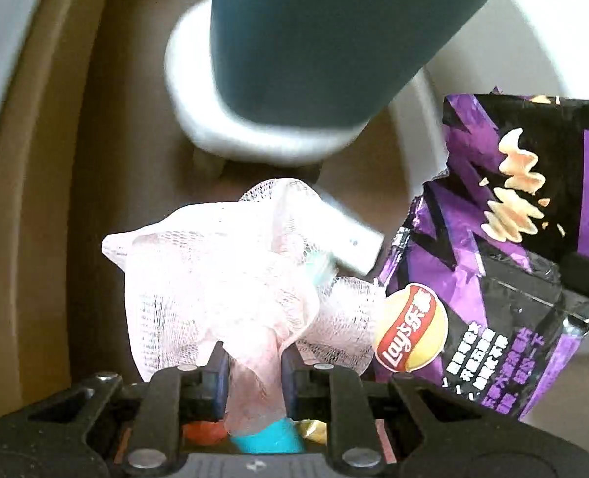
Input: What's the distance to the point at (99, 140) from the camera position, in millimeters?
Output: Depth: 499 mm.
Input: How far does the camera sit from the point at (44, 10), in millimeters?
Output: About 232 mm from the camera.
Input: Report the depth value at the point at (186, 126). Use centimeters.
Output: Depth: 39.3 cm.
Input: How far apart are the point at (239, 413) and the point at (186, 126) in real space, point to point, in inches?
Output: Roughly 13.7 in in a straight line.
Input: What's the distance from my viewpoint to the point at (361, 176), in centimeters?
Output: It's about 61.2 cm away.
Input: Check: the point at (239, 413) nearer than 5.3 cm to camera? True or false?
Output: false
